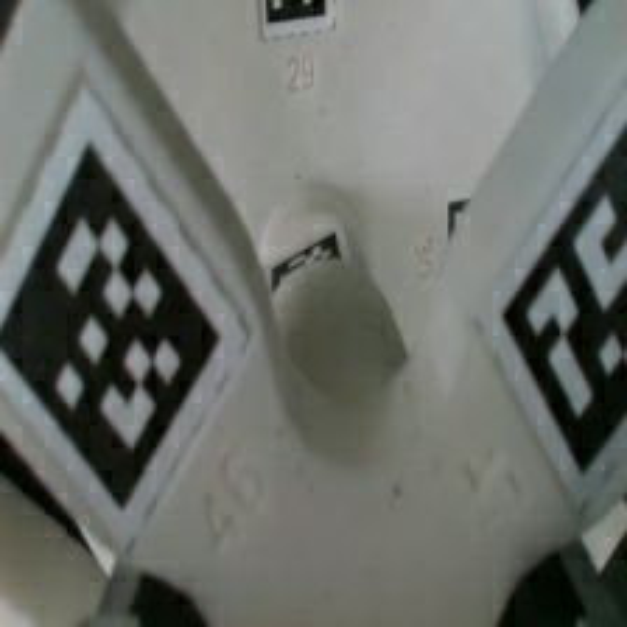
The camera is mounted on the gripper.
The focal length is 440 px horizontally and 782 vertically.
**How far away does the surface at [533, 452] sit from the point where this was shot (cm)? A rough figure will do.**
6 cm.

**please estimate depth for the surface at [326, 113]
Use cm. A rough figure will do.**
15 cm.

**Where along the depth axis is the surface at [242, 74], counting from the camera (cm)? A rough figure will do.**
15 cm.

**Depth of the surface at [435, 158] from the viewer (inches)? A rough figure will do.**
6 in.

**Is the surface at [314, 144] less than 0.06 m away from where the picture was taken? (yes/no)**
No.

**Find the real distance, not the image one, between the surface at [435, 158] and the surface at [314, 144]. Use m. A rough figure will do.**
0.04 m.

